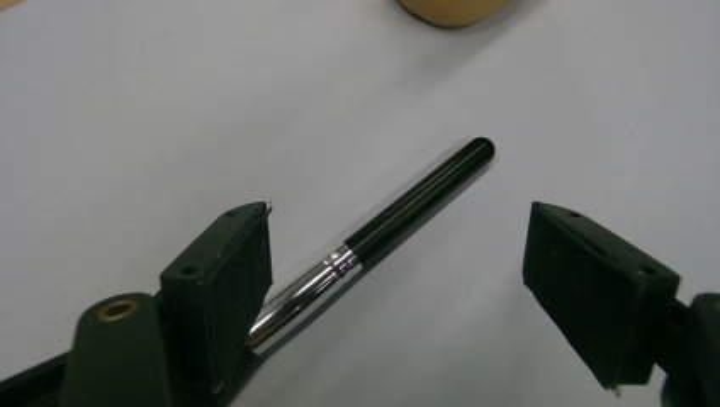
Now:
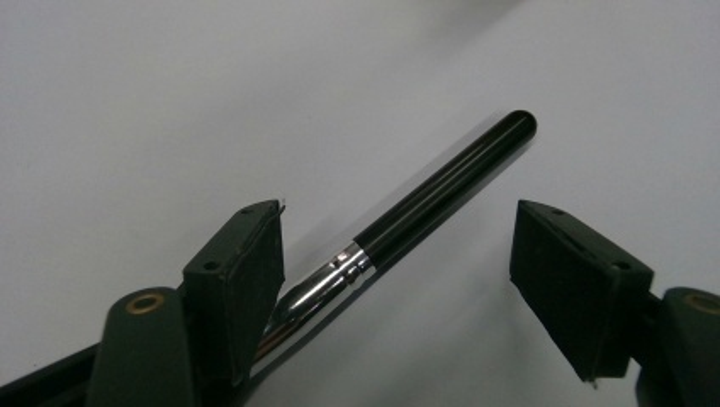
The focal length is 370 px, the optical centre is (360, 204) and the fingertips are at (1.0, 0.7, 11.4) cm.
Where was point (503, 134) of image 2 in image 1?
[466, 157]
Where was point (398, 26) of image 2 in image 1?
[383, 64]
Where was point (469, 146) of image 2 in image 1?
[441, 165]
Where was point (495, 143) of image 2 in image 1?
[459, 164]
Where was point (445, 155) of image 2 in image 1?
[421, 173]
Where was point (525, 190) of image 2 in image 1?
[486, 203]
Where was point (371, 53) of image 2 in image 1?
[359, 87]
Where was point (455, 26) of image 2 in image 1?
[433, 64]
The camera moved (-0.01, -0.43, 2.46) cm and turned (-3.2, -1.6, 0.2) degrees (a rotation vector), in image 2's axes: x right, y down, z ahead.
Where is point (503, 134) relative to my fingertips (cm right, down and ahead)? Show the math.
In image 1: (466, 157)
Lens distortion: small
Corrected for the turn = (466, 157) rotated by (3.2, 1.6, -0.2) degrees = (478, 135)
Parallax in x = 478 − 503 = -25 px
Pixels from centre = 478 − 360 = 118 px
Depth = (focal length × move right − pixels from centre × move ahead) / parallax = (370 × (-0.01) − 118 × 2.46) / (-25) = (-3.7 − 290.28) / (-25) = -293.98 / (-25) = 11.8 cm
Right of the camera = (x − centre x) × depth / focal length = (503 − 360) × 11.8 / 370 = 4.6 cm
Down from the camera = (y − centre y) × depth / focal length = (134 − 204) × 11.8 / 370 = -2.2 cm
From the fingertips = (right, down, depth) − fingertips = (4.6, -2.2, 11.8) − (1.0, 0.7, 11.4) = (3.6, -2.9, 0.4) cm
If I closed now, would that point be between the fingertips? no
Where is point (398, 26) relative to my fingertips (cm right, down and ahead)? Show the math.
In image 1: (383, 64)
Lens distortion: small, but there's too little parallax to triangulate reliably
Depth ≈ 15.2 cm
Right of the camera = (x − centre x) × depth / focal length = (398 − 360) × 15.2 / 370 = 1.6 cm
Down from the camera = (y − centre y) × depth / focal length = (26 − 204) × 15.2 / 370 = -7.3 cm
From the fingertips = (right, down, depth) − fingertips = (1.6, -7.3, 15.2) − (1.0, 0.7, 11.4) = (0.6, -8.0, 3.8) cm
If I closed now, would that point be between the fingertips? no
